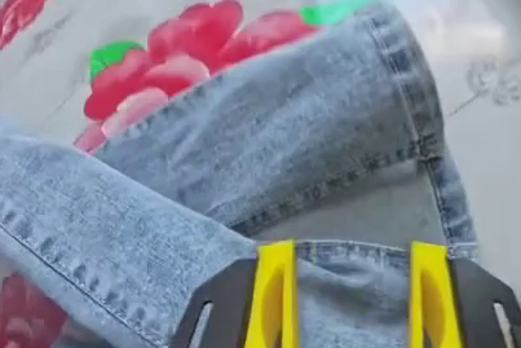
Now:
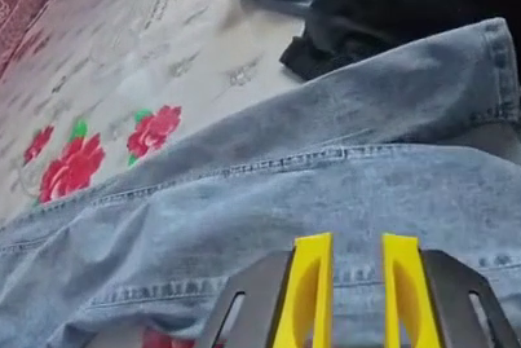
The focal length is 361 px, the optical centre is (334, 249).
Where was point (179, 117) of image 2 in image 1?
out of view
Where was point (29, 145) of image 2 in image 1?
out of view
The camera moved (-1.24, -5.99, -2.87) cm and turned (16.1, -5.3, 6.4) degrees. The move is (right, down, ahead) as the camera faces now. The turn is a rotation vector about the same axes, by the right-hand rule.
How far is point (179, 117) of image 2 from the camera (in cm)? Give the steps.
In image 1: out of view, so can't triangulate
Depth ≈ 37.4 cm
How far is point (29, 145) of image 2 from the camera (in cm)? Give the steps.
In image 1: out of view, so can't triangulate
Depth ≈ 49.6 cm
